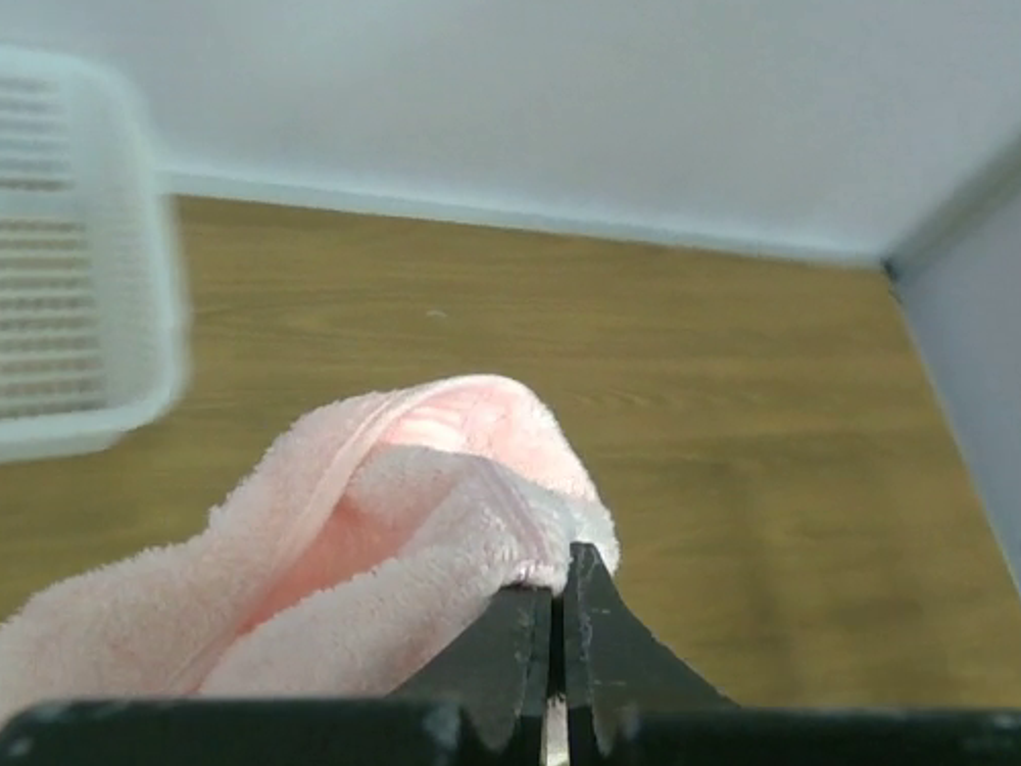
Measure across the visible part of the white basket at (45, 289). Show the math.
Real size ≈ 24.8 cm
Edge pixels: (47, 56), (47, 456)
Size in the image = 456 - 56 = 400 px
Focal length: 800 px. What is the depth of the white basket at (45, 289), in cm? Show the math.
Depth = focal length · real size / size in the image = 800 · 24.8 / 400 = 49.6 cm
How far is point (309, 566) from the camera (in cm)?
13.7
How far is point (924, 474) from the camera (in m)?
0.79
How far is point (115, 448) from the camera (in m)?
0.50
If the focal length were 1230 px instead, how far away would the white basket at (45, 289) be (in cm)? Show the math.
Depth = focal length · real size / size in the image = 1230 · 24.8 / 400 = 76.3 cm
